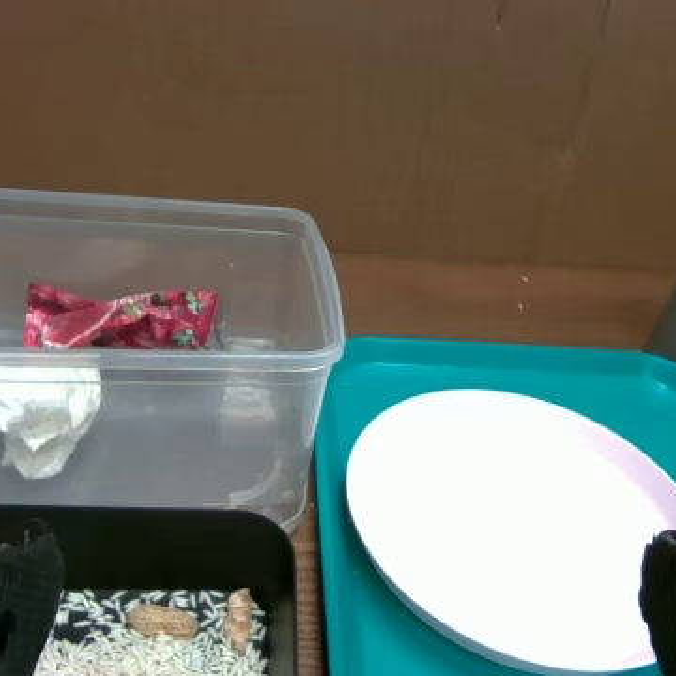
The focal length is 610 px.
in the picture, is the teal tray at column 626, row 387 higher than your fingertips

Yes

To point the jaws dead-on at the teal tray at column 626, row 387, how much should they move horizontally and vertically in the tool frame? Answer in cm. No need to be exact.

Right: 21 cm; down: 16 cm

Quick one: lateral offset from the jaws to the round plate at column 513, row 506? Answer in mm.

Right: 87 mm

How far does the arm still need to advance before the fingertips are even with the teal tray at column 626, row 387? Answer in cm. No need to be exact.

33 cm

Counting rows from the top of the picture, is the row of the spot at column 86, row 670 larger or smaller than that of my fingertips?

Larger

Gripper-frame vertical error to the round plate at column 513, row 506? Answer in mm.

Down: 155 mm

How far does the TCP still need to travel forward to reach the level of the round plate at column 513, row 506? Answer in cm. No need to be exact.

19 cm

